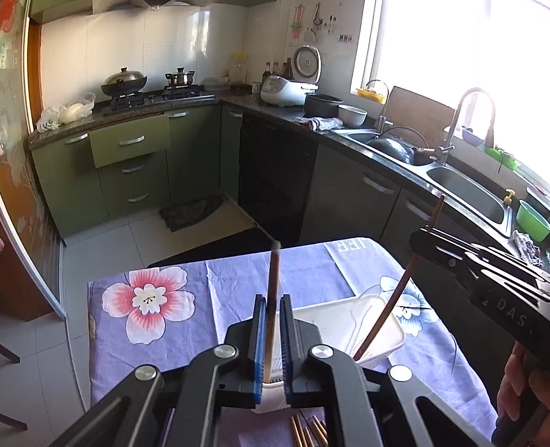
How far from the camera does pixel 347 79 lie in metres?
1.338

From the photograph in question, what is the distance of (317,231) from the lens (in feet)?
3.787

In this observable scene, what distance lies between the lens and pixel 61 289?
1.002 metres

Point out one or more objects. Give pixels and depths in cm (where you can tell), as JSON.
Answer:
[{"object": "floral tablecloth", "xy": [175, 272], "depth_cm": 41.7}, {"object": "white utensil holder", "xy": [372, 321]}, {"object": "sink", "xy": [466, 190], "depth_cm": 87.1}, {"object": "brown chopstick", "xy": [272, 284]}, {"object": "counter", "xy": [229, 98], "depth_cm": 149.5}]

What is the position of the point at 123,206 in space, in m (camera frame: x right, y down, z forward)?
(-1.011, -0.128, 1.464)

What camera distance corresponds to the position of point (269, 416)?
0.803 feet

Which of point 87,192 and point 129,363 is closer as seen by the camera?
point 129,363

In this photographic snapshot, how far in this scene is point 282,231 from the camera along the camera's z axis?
1396mm

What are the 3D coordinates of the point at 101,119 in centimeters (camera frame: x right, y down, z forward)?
(-95.4, -60.3, 107.3)

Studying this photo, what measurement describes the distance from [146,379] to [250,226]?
1641mm

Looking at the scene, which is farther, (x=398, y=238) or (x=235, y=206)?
(x=235, y=206)

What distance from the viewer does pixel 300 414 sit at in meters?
0.250

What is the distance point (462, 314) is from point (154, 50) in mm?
2375

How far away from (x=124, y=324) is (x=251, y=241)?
50.06 inches

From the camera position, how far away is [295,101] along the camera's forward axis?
130.2 cm

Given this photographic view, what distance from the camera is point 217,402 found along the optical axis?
0.060 meters

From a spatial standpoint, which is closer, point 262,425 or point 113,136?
point 262,425

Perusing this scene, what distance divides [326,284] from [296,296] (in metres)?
0.063
